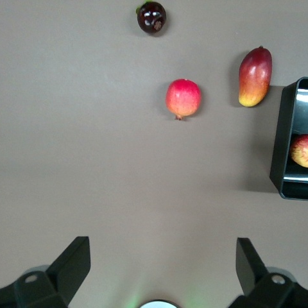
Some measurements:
Lining the jaws up with the box @ (282, 157) requires a translation of 225mm right and 30mm up.
The range from the camera to the box @ (282, 157) is 512mm.
